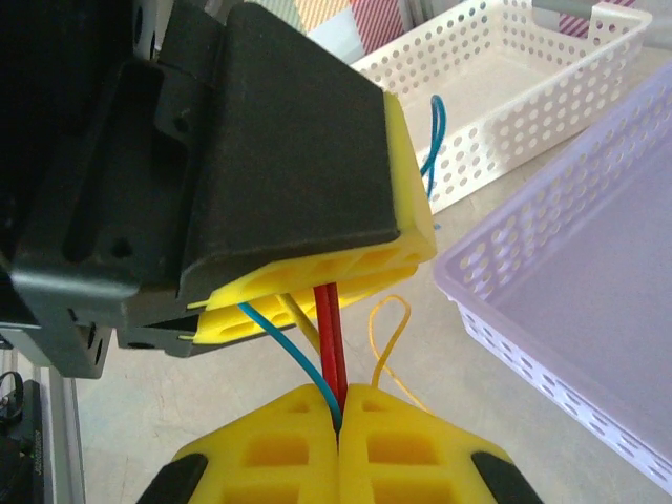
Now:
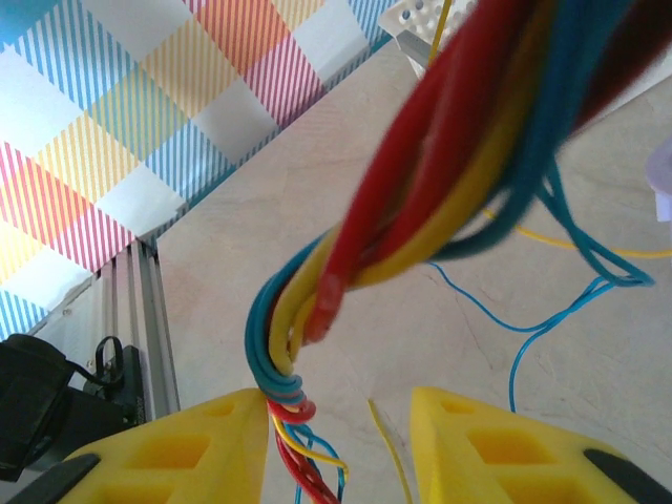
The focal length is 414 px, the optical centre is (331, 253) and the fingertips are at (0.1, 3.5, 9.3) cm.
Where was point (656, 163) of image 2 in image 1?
[439, 266]
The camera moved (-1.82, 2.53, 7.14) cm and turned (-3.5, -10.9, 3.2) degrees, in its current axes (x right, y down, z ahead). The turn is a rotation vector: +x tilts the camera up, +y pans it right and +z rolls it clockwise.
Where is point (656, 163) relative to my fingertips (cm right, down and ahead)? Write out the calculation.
Match in image 1: (439, 266)
Lens distortion: small
Without the rotation = (439, 266) rotated by (3.5, 10.9, -3.2) degrees = (529, 232)
Disparity in x = 529 − 656 = -127 px
Pixels from centre = 529 − 331 = 198 px
Depth = (focal length × move right − pixels from centre × move ahead) / disparity = (414 × (-1.82) − 198 × 7.14) / (-127) = (-753.48 − 1413.72) / (-127) = -2167.2 / (-127) = 17.1 cm
Right of the camera ≈ 13.6 cm
Down from the camera ≈ -3.8 cm
From the fingertips = (right, down, depth) − fingertips = (13.6, -3.8, 17.1) − (0.1, 3.5, 9.3) = (13.5, -7.3, 7.8) cm
If I closed now, would that point be between the fingertips? no
